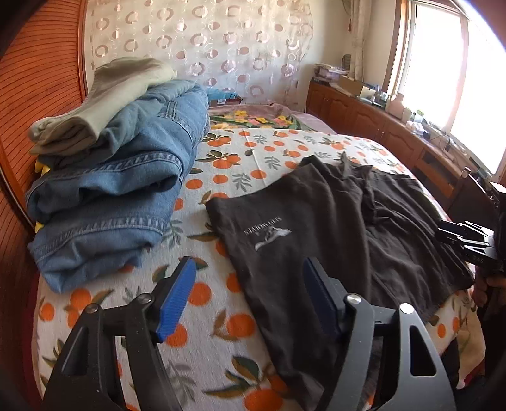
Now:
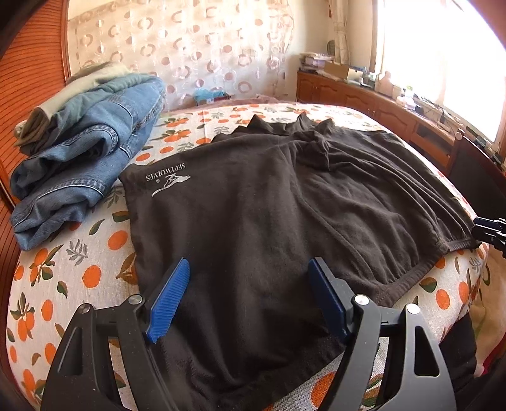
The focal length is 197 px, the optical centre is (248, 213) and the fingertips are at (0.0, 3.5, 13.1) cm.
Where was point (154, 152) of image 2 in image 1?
[206, 179]
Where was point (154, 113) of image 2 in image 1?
[204, 132]
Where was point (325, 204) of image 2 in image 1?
[376, 260]
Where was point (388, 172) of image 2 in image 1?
[414, 225]
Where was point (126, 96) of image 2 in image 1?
[181, 111]
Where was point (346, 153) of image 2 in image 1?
[385, 206]
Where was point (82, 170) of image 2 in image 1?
[136, 205]
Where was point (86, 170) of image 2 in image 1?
[142, 205]
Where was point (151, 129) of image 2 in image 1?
[196, 148]
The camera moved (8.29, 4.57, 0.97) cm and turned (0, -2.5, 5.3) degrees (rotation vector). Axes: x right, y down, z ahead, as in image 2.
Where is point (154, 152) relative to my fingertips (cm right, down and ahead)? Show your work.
Same point in image 1: (206, 179)
Lens distortion: too large to triangulate
Depth by eye ≈ 24.0 cm
Right of the camera ≈ -13.1 cm
Down from the camera ≈ -8.5 cm
Offset = (right, down, depth) − fingertips = (-13.1, -8.5, 24.0) − (0.0, 3.5, 13.1) = (-13.1, -12.0, 10.9) cm
Would the fingertips close on that exact spot? no
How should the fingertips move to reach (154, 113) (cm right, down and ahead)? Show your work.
Same point in image 1: (204, 132)
Lens distortion: too large to triangulate
Depth by eye ≈ 24.5 cm
Right of the camera ≈ -14.3 cm
Down from the camera ≈ -15.3 cm
Offset = (right, down, depth) − fingertips = (-14.3, -15.3, 24.5) − (0.0, 3.5, 13.1) = (-14.3, -18.8, 11.4) cm
Would the fingertips close on that exact spot? no
